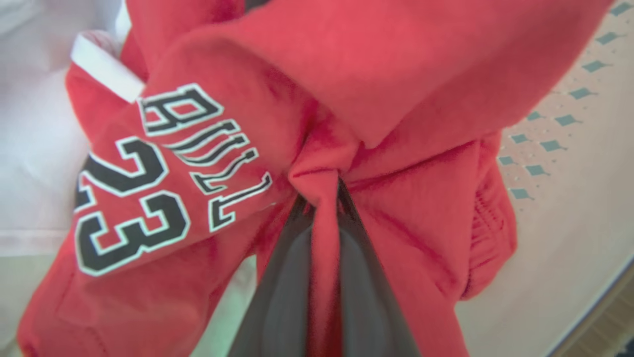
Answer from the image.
Operator: Say the depth of the point at (83, 25).
Robot: Maybe 83 mm.
Operator: Is distance camera to the point at (71, 161) smaller than 40 mm? True or false?
Robot: False
Operator: Range to the point at (54, 87)?
Robot: It's roughly 84 mm from the lens.
Operator: Check: the point at (61, 182) nearer than 70 mm to camera? True or false?
Robot: False
Operator: What's the camera's distance to the point at (51, 234)?
Robot: Its depth is about 83 mm.
Operator: depth of the point at (59, 140)
Robot: 86 mm or so.
